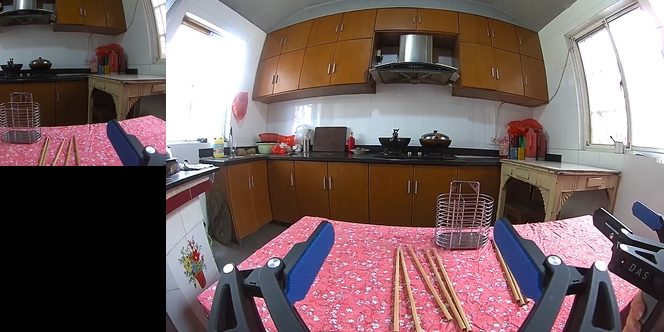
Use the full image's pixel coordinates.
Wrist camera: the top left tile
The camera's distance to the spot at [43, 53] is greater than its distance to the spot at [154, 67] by 1.4 feet.
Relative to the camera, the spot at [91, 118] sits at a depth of 5.1 feet.
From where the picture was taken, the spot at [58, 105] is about 5.0 feet away.
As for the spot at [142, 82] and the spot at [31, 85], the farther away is the spot at [31, 85].
